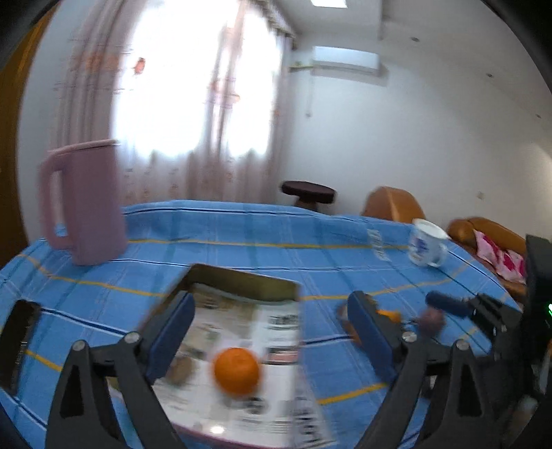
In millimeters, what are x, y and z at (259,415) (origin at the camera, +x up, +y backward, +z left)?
(-156, -135, 9)

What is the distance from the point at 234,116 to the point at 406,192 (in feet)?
5.01

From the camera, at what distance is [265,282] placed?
264mm

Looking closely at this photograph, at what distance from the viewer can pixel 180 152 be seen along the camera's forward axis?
45.26 inches

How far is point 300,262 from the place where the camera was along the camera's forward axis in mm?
392

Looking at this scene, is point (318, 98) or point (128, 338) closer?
point (128, 338)

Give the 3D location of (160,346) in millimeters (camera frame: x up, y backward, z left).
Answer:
(-46, -70, 45)

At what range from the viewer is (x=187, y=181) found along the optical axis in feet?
4.29

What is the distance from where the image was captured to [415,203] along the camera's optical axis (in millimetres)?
1286

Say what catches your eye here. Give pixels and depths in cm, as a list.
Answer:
- orange [236,370]: 14.4 cm
- tin box [242,280]: 26.8 cm
- brownish fruit [180,370]: 15.2 cm

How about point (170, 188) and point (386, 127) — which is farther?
point (386, 127)

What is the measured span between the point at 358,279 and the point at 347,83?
8.687 feet

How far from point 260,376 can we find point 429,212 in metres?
2.85

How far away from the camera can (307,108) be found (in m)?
2.26

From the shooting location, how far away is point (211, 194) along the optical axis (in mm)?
1462

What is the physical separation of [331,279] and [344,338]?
0.14 m

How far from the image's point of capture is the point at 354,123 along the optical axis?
6.980 ft

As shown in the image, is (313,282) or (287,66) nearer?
(313,282)
